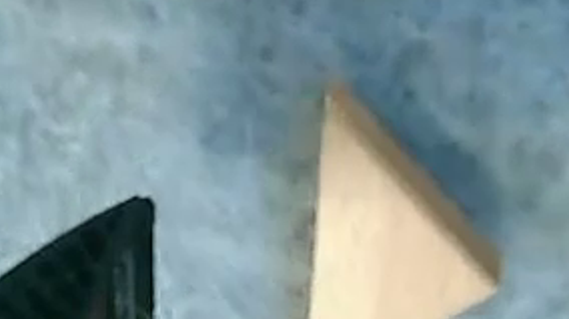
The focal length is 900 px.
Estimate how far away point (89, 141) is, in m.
0.139
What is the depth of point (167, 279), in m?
0.146
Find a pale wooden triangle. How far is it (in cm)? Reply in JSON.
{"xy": [377, 279], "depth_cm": 12.6}
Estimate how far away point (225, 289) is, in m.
0.144
